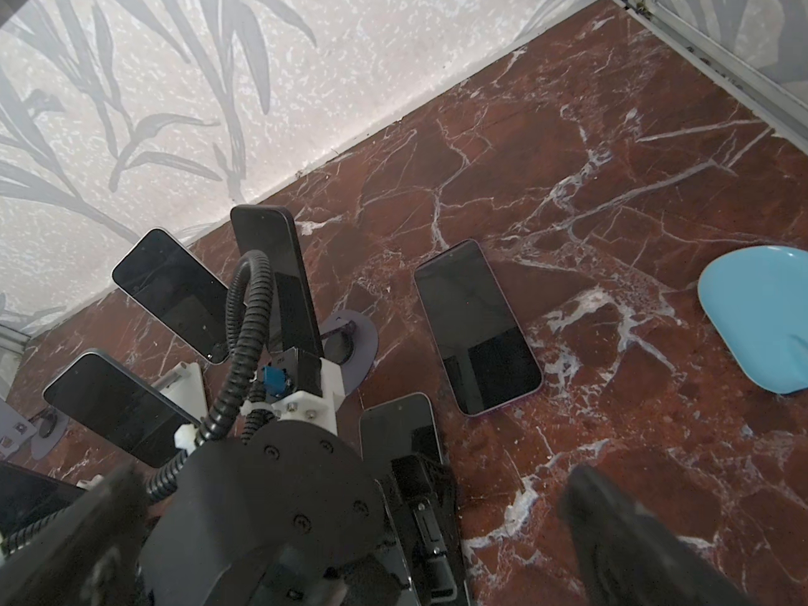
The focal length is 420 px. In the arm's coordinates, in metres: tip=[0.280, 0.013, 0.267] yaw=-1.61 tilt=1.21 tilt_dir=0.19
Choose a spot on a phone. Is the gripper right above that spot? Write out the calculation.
Phone: at (486, 355)
Where the gripper would land: (563, 565)
Error right in the picture: about -0.019 m
Error up in the picture: about 0.133 m
Picture right, in the arm's axes = (cos(yaw), sin(yaw)) = (cos(-1.61), sin(-1.61)) = (-0.039, -0.999)
Picture up, in the arm's axes = (-sin(yaw), cos(yaw)) = (0.999, -0.039)
Move = error right * picture right + error up * picture up = -0.019 * (-0.039, -0.999) + 0.133 * (0.999, -0.039) = (0.134, 0.014) m
Goal = tip + move = (0.280, 0.013) + (0.134, 0.014) = (0.414, 0.027) m
Distance to move = sqrt(0.134^2 + 0.014^2) = 0.135 m
Lined up (within 0.02 m)? 0.135 >= 0.02, so no
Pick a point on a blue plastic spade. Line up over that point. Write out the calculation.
Blue plastic spade: at (798, 327)
Where the gripper would land: (563, 565)
Error right in the picture: about 0.169 m
Error up in the picture: about 0.106 m
Picture right, in the arm's axes = (cos(yaw), sin(yaw)) = (cos(-1.61), sin(-1.61)) = (-0.039, -0.999)
Picture up, in the arm's axes = (-sin(yaw), cos(yaw)) = (0.999, -0.039)
Move = error right * picture right + error up * picture up = 0.169 * (-0.039, -0.999) + 0.106 * (0.999, -0.039) = (0.099, -0.173) m
Goal = tip + move = (0.280, 0.013) + (0.099, -0.173) = (0.379, -0.160) m
Distance to move = sqrt(0.099^2 + (-0.173)^2) = 0.199 m
Already lined up (within 0.02 m)? 0.199 >= 0.02, so no
